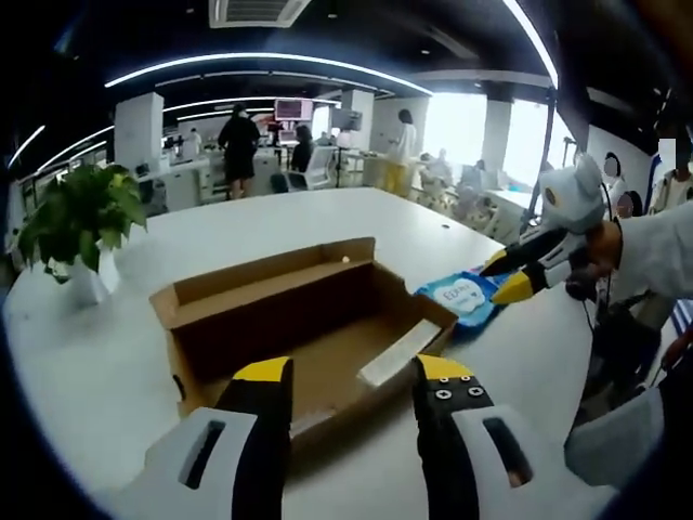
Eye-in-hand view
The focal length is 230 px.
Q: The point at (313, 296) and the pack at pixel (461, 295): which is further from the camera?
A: I think the pack at pixel (461, 295).
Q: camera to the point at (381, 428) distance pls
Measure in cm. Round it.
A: It's about 20 centimeters away.
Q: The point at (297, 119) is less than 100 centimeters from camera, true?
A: Nope
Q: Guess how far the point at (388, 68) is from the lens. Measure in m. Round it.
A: The point at (388, 68) sits about 3.54 meters away.
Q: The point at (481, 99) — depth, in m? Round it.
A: Maybe 3.42 meters.
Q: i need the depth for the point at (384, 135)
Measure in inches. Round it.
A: That's 222 inches.
